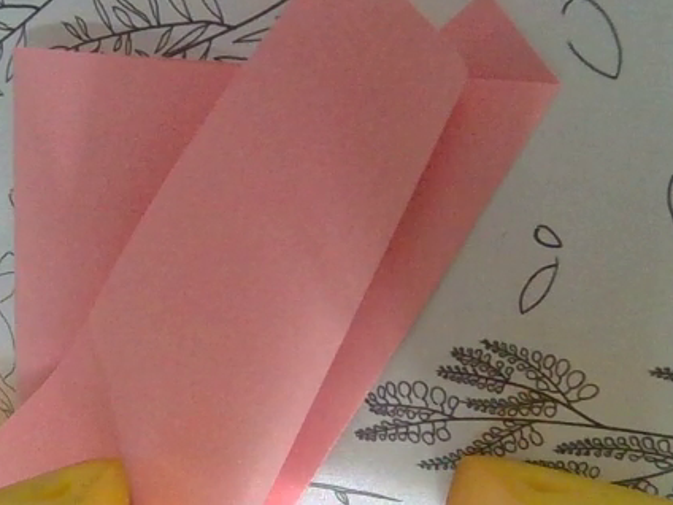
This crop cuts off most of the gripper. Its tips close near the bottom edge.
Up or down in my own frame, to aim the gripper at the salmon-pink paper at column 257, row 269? Up.
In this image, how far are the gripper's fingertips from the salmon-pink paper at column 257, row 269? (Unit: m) 0.035m.
